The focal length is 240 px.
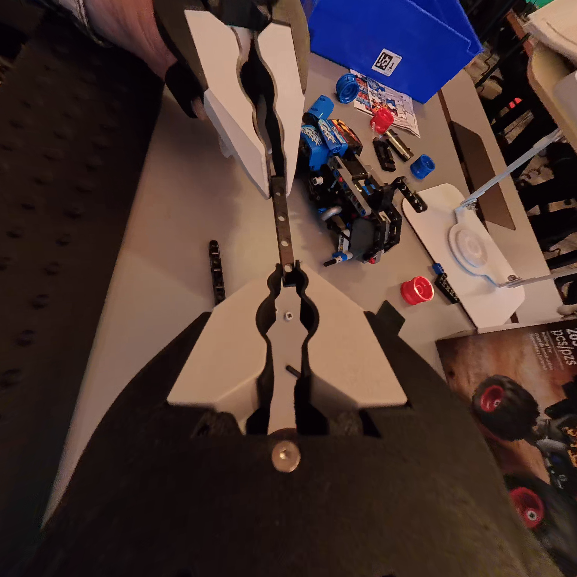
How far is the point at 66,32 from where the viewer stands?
21.3 cm

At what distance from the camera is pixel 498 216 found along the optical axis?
1.490 ft

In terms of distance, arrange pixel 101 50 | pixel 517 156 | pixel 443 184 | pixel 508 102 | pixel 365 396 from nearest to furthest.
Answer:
pixel 365 396, pixel 101 50, pixel 443 184, pixel 517 156, pixel 508 102

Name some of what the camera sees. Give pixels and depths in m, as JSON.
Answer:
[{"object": "loose black beam", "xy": [215, 271], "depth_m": 0.206}, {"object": "long black holed beam", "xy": [282, 224], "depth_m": 0.151}, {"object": "blue bin", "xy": [390, 37], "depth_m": 0.378}]

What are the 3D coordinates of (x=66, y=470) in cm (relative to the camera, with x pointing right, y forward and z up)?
(-12.9, 14.0, -10.5)

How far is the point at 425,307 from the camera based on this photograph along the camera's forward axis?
0.301 m

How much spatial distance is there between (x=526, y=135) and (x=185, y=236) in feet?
8.383

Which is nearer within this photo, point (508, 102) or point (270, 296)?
point (270, 296)

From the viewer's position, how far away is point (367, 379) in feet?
0.227

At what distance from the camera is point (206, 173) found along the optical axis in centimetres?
24.4

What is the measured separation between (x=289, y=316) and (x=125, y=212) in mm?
162

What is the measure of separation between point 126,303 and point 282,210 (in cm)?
13.4

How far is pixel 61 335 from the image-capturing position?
0.147 meters

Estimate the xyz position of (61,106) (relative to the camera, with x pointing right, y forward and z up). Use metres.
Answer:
(-0.178, 0.189, 0.143)

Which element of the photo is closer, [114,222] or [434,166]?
[114,222]

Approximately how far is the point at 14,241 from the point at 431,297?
1.189 ft

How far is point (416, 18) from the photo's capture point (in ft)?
1.169

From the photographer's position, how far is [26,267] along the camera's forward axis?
0.149 meters
